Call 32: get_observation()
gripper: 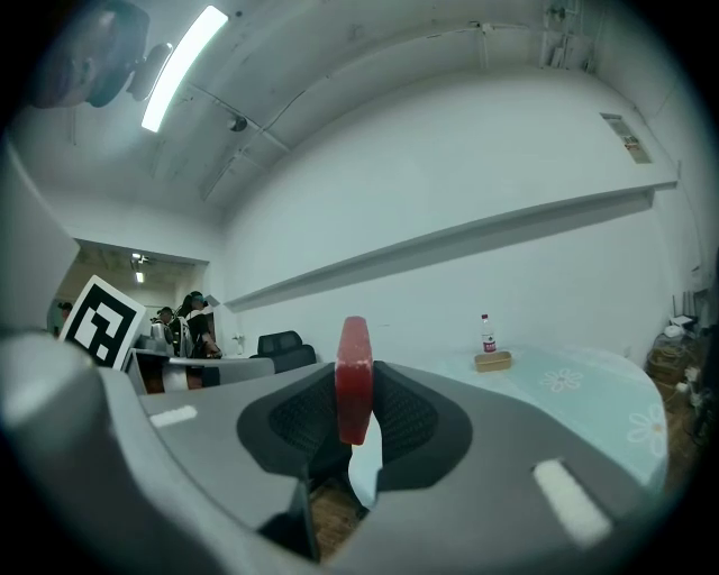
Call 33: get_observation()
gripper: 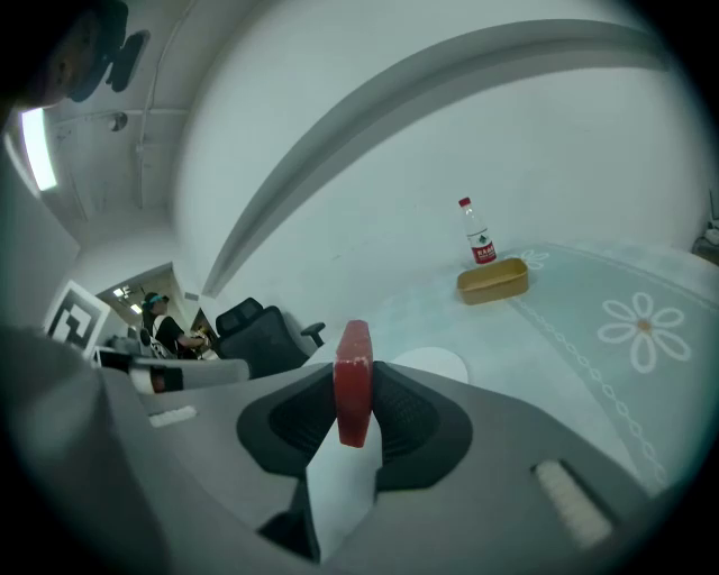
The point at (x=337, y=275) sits 0.9 m from the camera.
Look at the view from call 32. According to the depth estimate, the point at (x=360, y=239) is 1.2 m from the camera.
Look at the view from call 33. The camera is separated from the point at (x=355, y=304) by 0.9 m.
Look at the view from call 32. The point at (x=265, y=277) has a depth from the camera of 1.7 m.
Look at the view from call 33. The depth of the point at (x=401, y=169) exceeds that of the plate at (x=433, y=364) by 0.3 m.
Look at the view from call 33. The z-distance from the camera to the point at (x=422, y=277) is 0.7 m.
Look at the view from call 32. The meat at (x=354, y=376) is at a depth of 0.1 m.
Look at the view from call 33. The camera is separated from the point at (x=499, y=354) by 0.2 m.
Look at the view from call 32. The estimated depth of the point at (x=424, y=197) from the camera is 1.0 m.
